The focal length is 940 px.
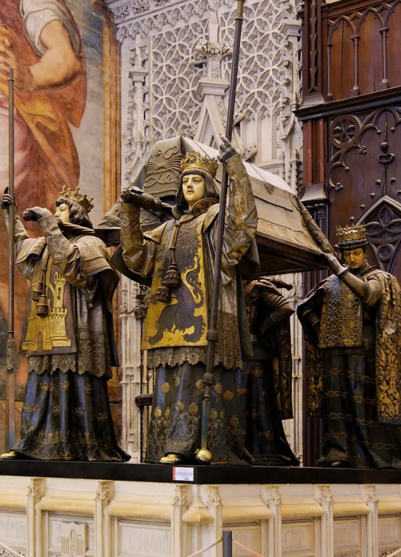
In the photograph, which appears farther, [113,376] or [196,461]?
[113,376]

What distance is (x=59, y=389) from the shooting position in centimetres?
678

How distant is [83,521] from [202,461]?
844 millimetres

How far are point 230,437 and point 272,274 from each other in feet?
7.66

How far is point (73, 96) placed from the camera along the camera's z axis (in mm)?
13362

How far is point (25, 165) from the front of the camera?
41.3 ft

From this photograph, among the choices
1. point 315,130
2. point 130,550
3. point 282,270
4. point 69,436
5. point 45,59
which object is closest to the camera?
point 130,550

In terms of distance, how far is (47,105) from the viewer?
12969mm

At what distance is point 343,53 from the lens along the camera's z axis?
11.0 metres

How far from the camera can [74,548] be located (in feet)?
19.1

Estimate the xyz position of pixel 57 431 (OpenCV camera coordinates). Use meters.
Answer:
(-1.02, 1.09, 6.72)

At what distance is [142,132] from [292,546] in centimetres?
861

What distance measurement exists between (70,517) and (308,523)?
153 centimetres

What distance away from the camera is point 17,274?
40.3 ft

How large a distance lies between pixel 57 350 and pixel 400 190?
499 cm

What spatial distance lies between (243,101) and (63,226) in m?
5.89

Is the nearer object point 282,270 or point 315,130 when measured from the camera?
point 282,270

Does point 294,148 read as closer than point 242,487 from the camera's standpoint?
No

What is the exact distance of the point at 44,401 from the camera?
268 inches

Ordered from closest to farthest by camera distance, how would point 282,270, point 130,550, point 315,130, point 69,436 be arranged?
point 130,550, point 69,436, point 282,270, point 315,130

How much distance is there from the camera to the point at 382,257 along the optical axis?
34.0ft

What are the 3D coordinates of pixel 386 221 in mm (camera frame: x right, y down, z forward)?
(2053, -627, 10401)

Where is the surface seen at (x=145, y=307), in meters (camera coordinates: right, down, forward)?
(-0.66, 0.35, 11.18)
